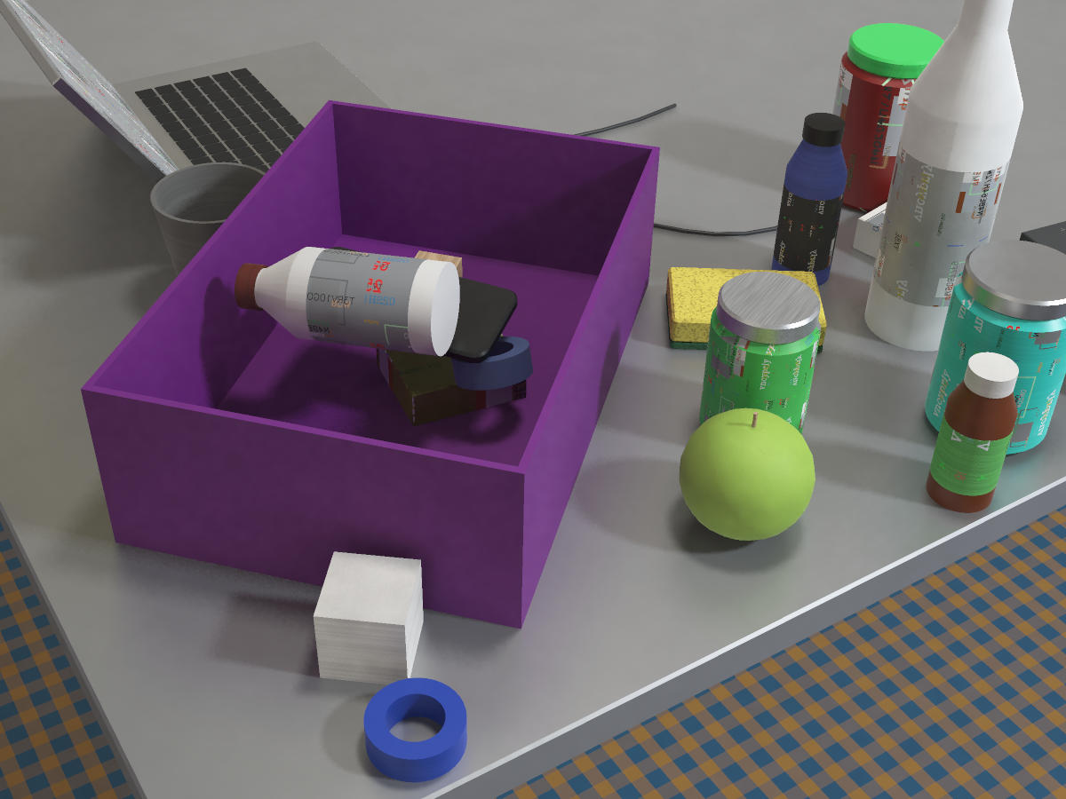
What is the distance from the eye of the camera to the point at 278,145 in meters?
1.25

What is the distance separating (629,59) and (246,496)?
78.9cm

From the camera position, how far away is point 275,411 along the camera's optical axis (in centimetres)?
96.6

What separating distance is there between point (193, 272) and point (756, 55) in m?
0.76

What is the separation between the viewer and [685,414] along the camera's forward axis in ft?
3.21

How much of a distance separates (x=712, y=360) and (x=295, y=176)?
343mm

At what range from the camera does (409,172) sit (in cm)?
109.7

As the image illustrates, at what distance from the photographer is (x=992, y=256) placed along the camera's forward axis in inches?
35.89

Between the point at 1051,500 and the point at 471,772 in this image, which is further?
the point at 1051,500

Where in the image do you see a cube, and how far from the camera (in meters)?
(369, 618), 0.754 meters

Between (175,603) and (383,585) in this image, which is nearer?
(383,585)

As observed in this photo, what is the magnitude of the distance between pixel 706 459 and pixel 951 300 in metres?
0.21

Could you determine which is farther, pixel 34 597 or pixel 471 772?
pixel 34 597

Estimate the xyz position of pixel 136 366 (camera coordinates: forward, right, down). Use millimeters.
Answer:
(842, -238, -20)

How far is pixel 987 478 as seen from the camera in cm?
88.7

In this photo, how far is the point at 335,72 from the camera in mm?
1368

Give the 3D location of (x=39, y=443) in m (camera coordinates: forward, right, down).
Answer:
(0.939, -0.330, 0.029)

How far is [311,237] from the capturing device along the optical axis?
108.4 centimetres
